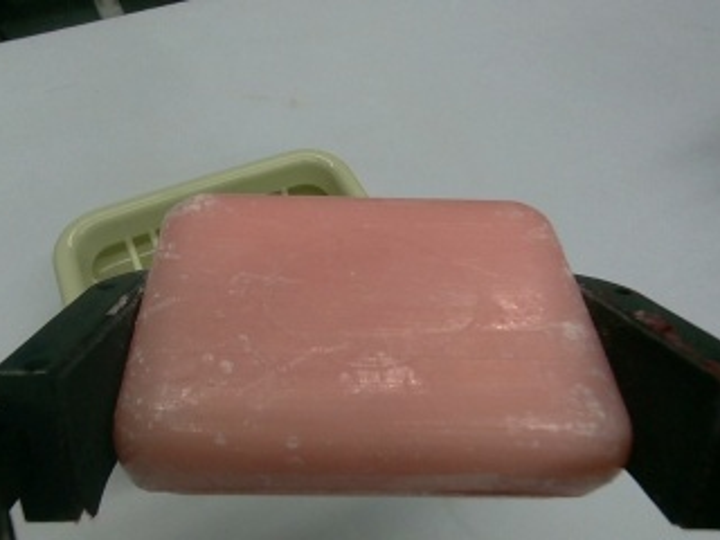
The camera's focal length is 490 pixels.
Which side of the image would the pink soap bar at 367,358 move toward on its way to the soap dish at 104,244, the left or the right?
left
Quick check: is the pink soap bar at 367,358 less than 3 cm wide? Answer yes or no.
no
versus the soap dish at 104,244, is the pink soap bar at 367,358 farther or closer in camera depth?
closer
